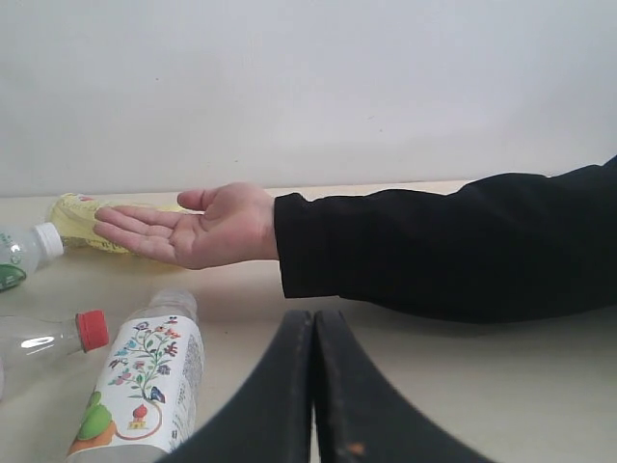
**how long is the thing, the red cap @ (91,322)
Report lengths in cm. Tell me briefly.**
End to end, the red cap @ (91,322) spans about 3.0 centimeters.

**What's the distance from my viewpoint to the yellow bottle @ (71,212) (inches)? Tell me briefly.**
The depth of the yellow bottle @ (71,212) is 21.3 inches.

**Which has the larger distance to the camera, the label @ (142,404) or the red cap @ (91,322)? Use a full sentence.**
Comparing the red cap @ (91,322) and the label @ (142,404), the more distant object is the red cap.

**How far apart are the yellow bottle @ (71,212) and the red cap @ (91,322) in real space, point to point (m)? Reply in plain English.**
Straight-line distance, the yellow bottle @ (71,212) to the red cap @ (91,322): 0.197 meters.

